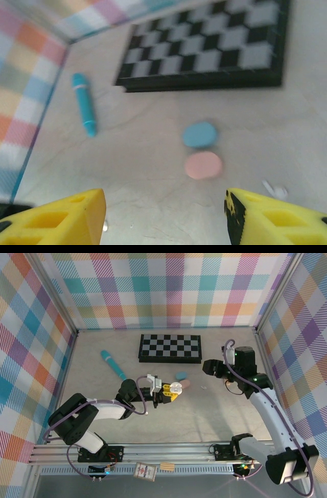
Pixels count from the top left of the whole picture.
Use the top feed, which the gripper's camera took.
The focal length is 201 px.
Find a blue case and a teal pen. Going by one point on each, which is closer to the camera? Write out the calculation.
Blue case: at (199, 135), depth ≈ 33.8 cm
Teal pen: at (83, 104), depth ≈ 55.9 cm
Compare the depths: 33.8 < 55.9
Answer: blue case
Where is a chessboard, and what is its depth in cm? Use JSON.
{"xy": [204, 51], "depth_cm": 37.0}
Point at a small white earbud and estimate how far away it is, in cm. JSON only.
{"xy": [274, 189], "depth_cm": 27.5}
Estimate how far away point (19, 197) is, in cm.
64.6
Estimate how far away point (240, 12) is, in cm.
35.4
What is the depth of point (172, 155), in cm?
38.4
